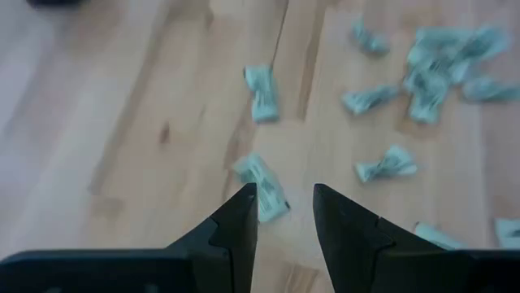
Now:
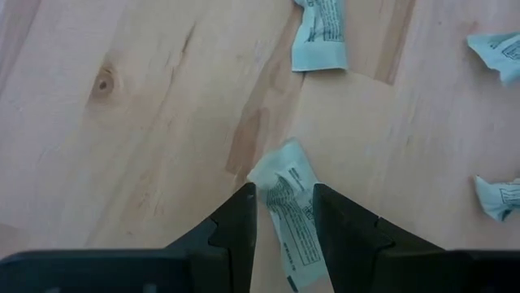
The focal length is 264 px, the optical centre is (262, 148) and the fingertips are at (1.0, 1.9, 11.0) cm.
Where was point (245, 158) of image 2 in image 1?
[231, 164]
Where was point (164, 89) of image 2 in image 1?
[192, 135]
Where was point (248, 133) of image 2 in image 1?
[232, 152]
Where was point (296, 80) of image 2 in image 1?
[255, 126]
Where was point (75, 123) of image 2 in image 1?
[152, 154]
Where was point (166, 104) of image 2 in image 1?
[194, 141]
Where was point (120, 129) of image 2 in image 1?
[173, 155]
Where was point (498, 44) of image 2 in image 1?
[356, 96]
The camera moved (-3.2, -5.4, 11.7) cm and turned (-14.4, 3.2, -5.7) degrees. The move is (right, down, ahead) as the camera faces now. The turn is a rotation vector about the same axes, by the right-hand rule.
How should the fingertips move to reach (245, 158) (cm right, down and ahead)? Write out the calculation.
Same point in image 1: (231, 164)
Lens distortion: small
Without the rotation = (231, 164) rotated by (14.4, -3.2, 5.7) degrees = (217, 93)
Shift in y = 93 - 158 = -65 px
Pixels from centre = 93 - 148 = -55 px
Depth = (focal length * move down - pixels from centre * move ahead) / shift = (264 * (-5.4) - (-55) * 11.7) / (-65) = (-1425.6 - (-643.5)) / (-65) = -782.1 / (-65) = 12.0 cm
Right of the camera = (x - centre x) * depth / focal length = (245 - 262) * 12.0 / 264 = -0.8 cm
Down from the camera = (y - centre y) * depth / focal length = (158 - 148) * 12.0 / 264 = 0.5 cm
Offset = (right, down, depth) - fingertips = (-0.8, 0.5, 12.0) - (1.0, 1.9, 11.0) = (-1.8, -1.4, 1.0) cm
Would the fingertips close on that exact spot? no
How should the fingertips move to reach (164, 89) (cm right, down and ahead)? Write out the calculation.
Same point in image 1: (192, 135)
Lens distortion: small
Without the rotation = (192, 135) rotated by (14.4, -3.2, 5.7) degrees = (177, 57)
Shift in y = 57 - 89 = -32 px
Pixels from centre = 57 - 148 = -91 px
Depth = (focal length * move down - pixels from centre * move ahead) / shift = (264 * (-5.4) - (-91) * 11.7) / (-32) = (-1425.6 - (-1064.7)) / (-32) = -360.9 / (-32) = 11.3 cm
Right of the camera = (x - centre x) * depth / focal length = (164 - 262) * 11.3 / 264 = -4.2 cm
Down from the camera = (y - centre y) * depth / focal length = (89 - 148) * 11.3 / 264 = -2.5 cm
Offset = (right, down, depth) - fingertips = (-4.2, -2.5, 11.3) - (1.0, 1.9, 11.0) = (-5.2, -4.4, 0.3) cm
Would the fingertips close on that exact spot? no
